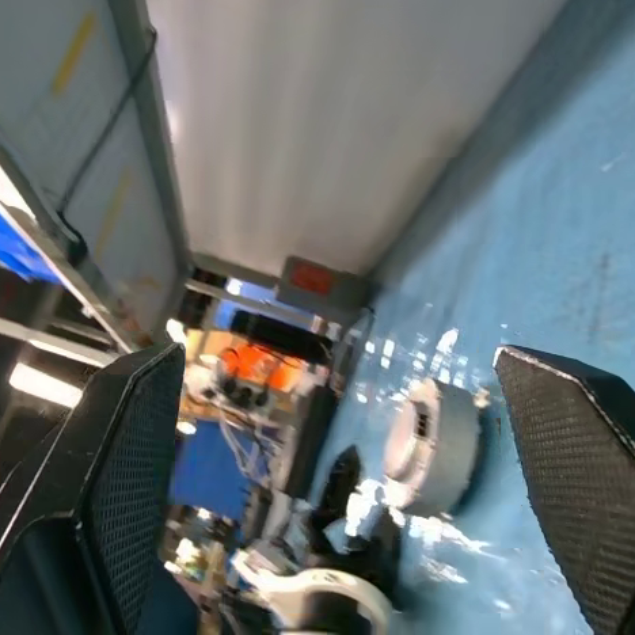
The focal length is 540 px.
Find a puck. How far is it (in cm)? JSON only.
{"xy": [437, 440], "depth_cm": 33.1}
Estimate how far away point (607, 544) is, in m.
0.070
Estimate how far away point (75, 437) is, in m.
0.069
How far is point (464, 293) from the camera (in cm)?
47.3
